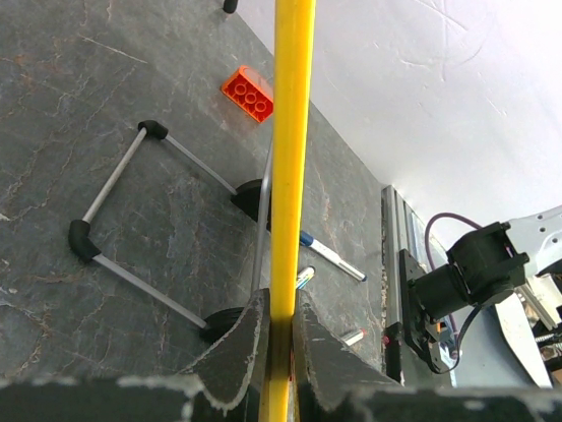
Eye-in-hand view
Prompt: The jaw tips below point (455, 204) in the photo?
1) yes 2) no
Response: 1)

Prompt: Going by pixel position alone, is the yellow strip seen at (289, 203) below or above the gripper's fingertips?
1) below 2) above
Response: 2)

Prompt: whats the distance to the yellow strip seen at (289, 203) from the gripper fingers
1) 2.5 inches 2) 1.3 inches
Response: 1)

